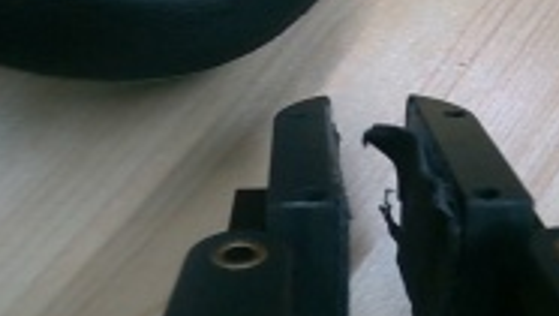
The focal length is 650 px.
Could you estimate how far pixel (34, 58) is from the camera?
Answer: 88 mm
Tell me which of pixel (247, 106) and pixel (314, 224) is more distant from the lens.
Answer: pixel (247, 106)
Distance of pixel (500, 19) from the lens?
Answer: 132 mm
What is the depth value of pixel (70, 299)?
Answer: 111 mm
40 mm — is pixel (401, 154) closer than that to the camera? Write 1 for yes and 0 for no.
Answer: 0
More than 40 mm between the camera and pixel (61, 58)? Write 1 for yes and 0 for no.
Answer: 1
Report the point-to-point distance between pixel (70, 299) and pixel (314, 224).
Answer: 54 mm
